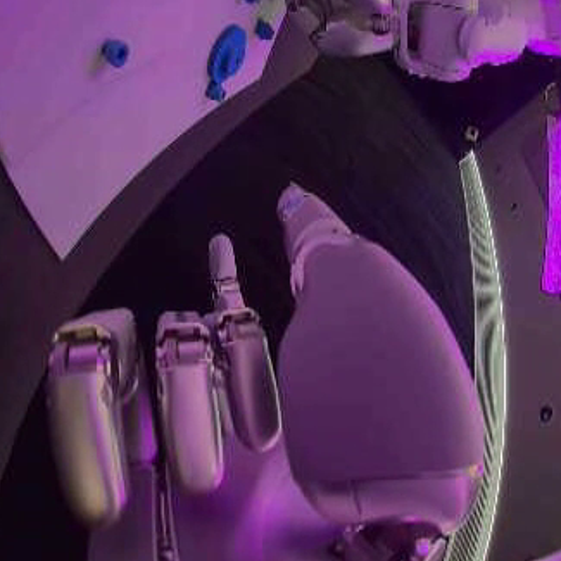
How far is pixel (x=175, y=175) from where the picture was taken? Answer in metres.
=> 0.332
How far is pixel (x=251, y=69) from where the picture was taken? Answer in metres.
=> 0.322
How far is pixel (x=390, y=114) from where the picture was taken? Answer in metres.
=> 1.483
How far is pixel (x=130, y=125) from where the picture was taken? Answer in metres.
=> 0.170
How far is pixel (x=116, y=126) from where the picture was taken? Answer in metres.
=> 0.154
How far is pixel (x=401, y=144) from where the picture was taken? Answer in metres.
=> 1.385
